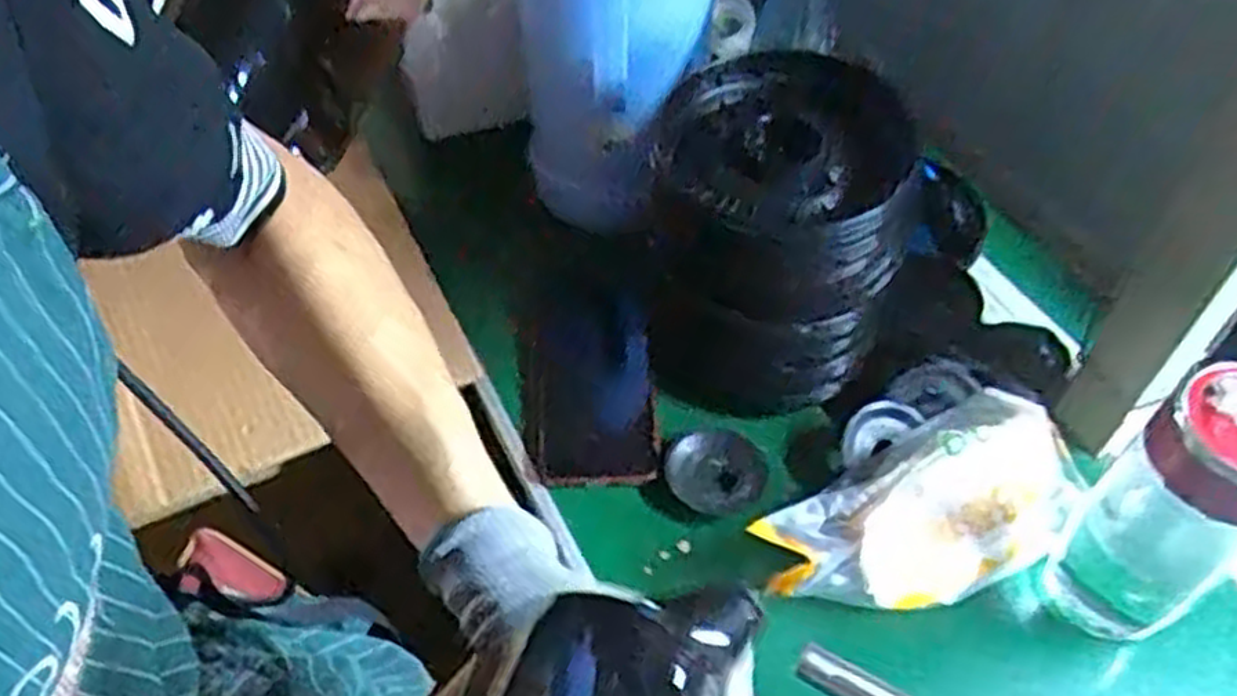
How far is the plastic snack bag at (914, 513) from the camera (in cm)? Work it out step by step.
Edge pixels: (766, 590), (1056, 429)
Actual span ~ 18.9 cm
Span in pixels = sqrt((1056 - 766)**2 + (590 - 429)**2) = 332 px
Focal length ~ 970 px
Depth = focal length * actual span / span in pixels = 970 * 18.9 / 332 = 55.2 cm
